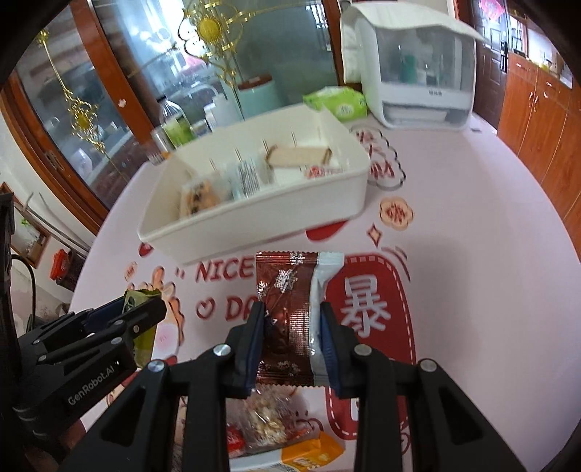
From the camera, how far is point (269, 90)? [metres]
0.417 metres
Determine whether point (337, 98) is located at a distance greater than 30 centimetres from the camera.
yes
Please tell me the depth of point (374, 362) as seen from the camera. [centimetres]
6.8 centimetres
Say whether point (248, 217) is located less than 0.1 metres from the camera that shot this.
no
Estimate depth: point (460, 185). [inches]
11.0 inches
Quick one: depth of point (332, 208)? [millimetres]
265 millimetres
